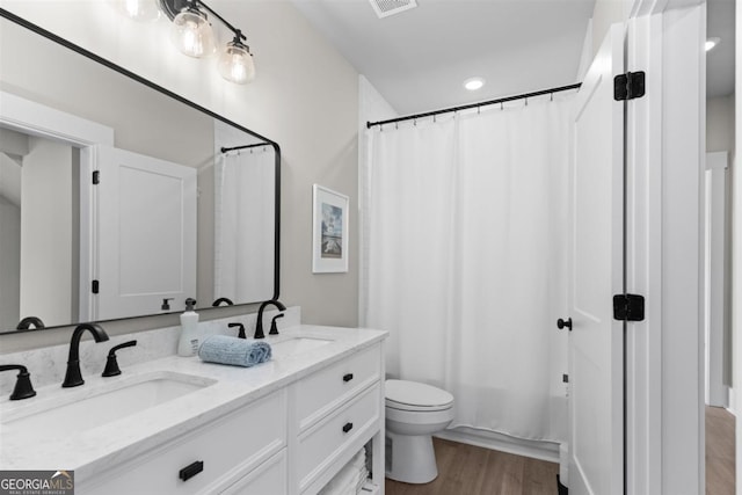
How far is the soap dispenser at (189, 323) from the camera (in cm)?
129.7
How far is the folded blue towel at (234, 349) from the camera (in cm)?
116.2
